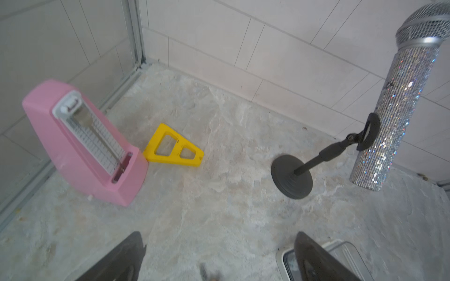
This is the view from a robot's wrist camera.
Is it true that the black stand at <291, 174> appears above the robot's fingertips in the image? yes
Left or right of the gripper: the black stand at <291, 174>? right
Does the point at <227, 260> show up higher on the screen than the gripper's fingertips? no
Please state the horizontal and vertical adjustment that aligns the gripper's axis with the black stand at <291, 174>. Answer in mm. right 185 millimetres; down 148 millimetres
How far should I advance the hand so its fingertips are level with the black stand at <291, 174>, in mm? 264 millimetres
